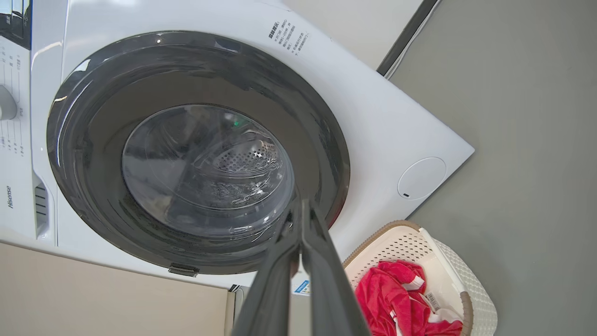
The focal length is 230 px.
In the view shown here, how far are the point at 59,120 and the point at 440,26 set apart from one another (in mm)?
968

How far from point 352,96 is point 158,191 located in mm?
414

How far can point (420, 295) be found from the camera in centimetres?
46.6

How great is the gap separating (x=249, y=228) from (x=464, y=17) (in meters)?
0.84

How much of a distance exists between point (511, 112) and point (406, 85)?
0.35 m

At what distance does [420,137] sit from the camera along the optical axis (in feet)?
1.41

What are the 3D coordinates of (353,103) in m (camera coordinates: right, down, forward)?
(0.089, -0.104, 0.376)

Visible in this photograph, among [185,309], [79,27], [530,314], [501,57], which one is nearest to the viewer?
[79,27]

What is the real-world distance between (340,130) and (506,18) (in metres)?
0.57

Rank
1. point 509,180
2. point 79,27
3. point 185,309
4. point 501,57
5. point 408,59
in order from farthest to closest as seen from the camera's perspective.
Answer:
1. point 185,309
2. point 408,59
3. point 501,57
4. point 509,180
5. point 79,27

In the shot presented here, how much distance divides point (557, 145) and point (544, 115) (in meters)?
0.07

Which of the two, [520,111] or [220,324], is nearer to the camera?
[520,111]

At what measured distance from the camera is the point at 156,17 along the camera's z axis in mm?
279

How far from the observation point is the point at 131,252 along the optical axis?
47.0 centimetres

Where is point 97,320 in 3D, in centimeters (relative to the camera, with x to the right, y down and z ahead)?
(-98.4, 75.0, 107.0)

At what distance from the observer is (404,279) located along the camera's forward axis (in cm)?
49.0

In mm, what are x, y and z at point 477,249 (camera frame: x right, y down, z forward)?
(346, 160, 439)

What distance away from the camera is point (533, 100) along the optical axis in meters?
0.44

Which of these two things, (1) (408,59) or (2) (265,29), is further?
(1) (408,59)

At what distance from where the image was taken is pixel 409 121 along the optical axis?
0.41 metres

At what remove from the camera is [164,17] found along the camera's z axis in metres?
0.28

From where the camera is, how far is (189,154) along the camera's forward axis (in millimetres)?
437
